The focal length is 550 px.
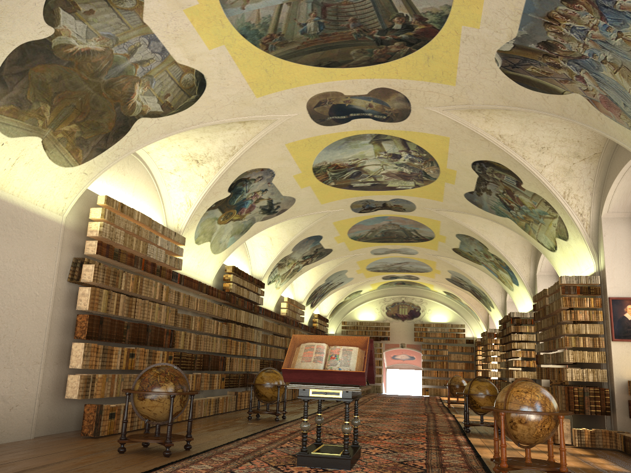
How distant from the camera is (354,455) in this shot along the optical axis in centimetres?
826

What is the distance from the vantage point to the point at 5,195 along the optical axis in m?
9.30

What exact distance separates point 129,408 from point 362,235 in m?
15.0

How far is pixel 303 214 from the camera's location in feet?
65.2

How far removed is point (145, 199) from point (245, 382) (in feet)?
28.5

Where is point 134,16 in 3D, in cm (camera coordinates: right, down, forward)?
(-291, -369, 875)

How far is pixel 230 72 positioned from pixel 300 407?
1393 centimetres

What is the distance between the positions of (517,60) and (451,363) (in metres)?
29.7

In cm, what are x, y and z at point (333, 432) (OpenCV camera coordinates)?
(42, 427, 1260)

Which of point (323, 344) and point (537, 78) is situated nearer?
point (323, 344)

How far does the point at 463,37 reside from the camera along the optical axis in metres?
9.52

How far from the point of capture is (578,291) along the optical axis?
12753 millimetres

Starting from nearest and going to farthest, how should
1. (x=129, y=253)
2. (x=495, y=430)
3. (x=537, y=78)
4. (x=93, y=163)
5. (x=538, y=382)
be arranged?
(x=495, y=430) → (x=537, y=78) → (x=93, y=163) → (x=129, y=253) → (x=538, y=382)

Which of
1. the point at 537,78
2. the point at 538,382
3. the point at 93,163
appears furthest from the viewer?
the point at 538,382

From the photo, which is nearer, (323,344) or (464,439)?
(323,344)

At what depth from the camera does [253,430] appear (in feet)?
41.3

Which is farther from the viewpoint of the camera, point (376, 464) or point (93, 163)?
point (93, 163)

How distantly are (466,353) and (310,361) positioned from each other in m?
31.4

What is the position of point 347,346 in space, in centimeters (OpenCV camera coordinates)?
(50, 153, 845)

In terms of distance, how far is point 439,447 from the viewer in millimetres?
10843

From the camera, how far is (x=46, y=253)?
10.3 m

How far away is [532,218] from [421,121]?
15.8 ft

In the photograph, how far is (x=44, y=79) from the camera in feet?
28.9
